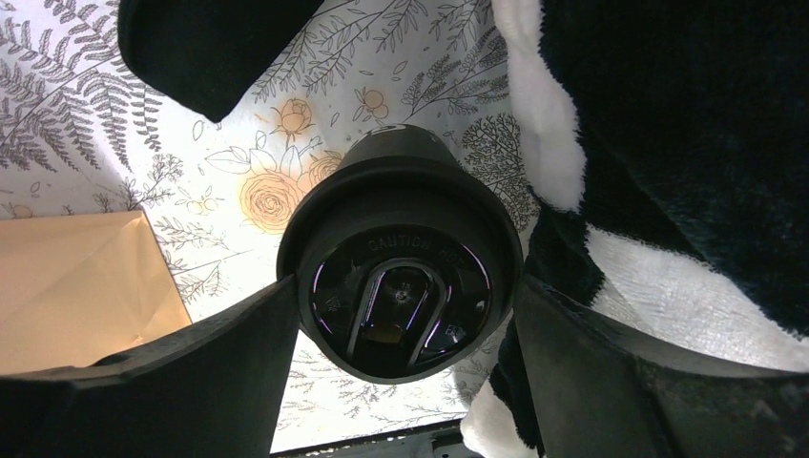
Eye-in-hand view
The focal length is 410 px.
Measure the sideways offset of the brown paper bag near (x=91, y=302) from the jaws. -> In the left-right direction, the brown paper bag near (x=91, y=302) is displaced from the claw by 6.2 inches left.
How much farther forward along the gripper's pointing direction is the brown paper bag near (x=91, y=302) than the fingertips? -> The forward offset of the brown paper bag near (x=91, y=302) from the gripper's fingertips along the tool axis is 0.9 inches.
